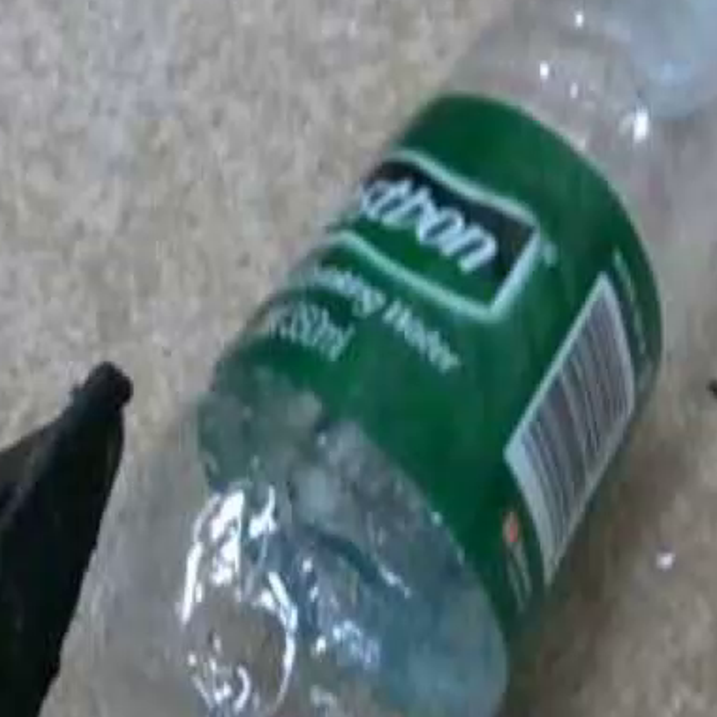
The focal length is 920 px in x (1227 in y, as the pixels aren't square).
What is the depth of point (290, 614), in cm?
12.5
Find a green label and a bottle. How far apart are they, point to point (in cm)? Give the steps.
Green label: pixel (471, 317), depth ~ 13.7 cm
Bottle: pixel (334, 546), depth ~ 12.6 cm
Offset in the image plane ~ 3.1 cm
Depth offset = 13.7 - 12.6 = 1.1 cm
Straight-line distance = sqrt(offset in the image plane**2 + depth offset**2) = sqrt(3.1**2 + 1.1**2) = 3.3 cm
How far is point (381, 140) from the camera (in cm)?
23.2
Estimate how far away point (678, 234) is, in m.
0.171
